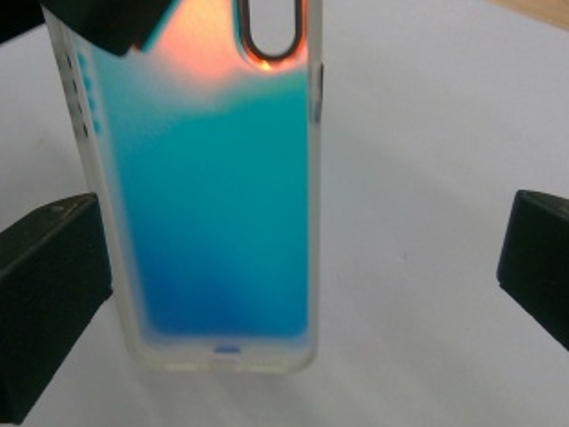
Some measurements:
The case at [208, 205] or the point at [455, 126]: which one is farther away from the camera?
The point at [455, 126]
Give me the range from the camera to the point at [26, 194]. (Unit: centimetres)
27.2 centimetres
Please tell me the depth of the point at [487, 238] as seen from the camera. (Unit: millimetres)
229 millimetres
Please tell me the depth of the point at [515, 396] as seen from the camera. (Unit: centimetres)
18.4 centimetres
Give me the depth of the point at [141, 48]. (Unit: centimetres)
10.5 centimetres
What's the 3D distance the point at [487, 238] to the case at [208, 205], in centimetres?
17.3 centimetres
